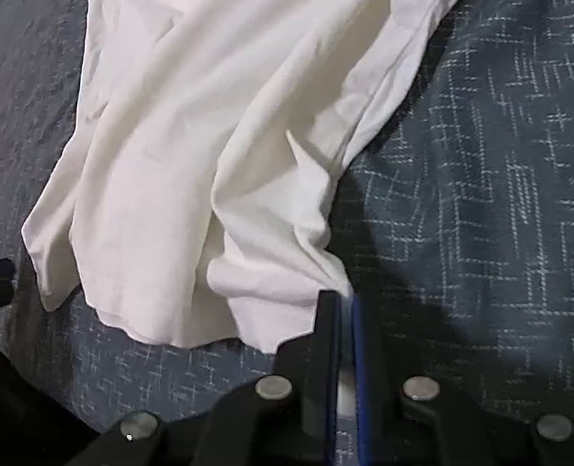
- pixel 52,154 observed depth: 13.3 inches
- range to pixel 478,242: 5.3 inches
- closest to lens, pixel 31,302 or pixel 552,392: pixel 552,392
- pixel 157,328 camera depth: 6.7 inches
